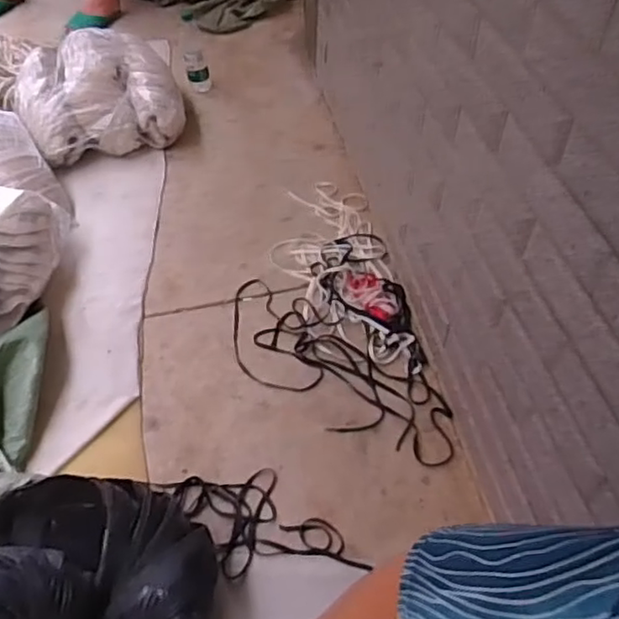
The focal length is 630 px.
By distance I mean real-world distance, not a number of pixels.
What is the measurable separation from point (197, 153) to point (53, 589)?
116.3cm

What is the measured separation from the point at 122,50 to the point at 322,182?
665mm

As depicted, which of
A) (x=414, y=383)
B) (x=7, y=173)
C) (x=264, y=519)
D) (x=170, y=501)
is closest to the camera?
(x=170, y=501)

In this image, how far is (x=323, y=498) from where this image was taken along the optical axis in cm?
102.7

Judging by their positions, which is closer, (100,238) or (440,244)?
(440,244)

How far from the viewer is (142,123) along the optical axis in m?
1.573

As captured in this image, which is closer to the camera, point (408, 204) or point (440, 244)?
point (440, 244)

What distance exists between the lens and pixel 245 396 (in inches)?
45.28

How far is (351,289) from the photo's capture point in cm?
131.0

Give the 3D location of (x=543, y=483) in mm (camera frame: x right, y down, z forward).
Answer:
(289, 213, 794)

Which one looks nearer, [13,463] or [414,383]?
[13,463]

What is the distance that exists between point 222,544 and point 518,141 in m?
0.713

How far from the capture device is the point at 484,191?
2.821 feet

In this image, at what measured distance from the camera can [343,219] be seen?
1474 millimetres

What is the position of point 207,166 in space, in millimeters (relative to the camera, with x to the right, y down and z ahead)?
(-267, -372, 1615)

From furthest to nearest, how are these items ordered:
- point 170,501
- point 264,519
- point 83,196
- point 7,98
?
point 7,98
point 83,196
point 264,519
point 170,501

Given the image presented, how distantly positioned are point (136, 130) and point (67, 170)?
0.201 metres

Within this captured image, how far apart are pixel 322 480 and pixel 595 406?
0.507m

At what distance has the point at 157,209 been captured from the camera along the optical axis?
1507mm

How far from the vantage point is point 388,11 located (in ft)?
3.816

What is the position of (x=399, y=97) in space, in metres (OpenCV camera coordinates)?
(0.169, -0.398, 1.161)

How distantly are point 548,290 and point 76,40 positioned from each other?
1.484 meters

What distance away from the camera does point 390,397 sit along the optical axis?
1152 millimetres
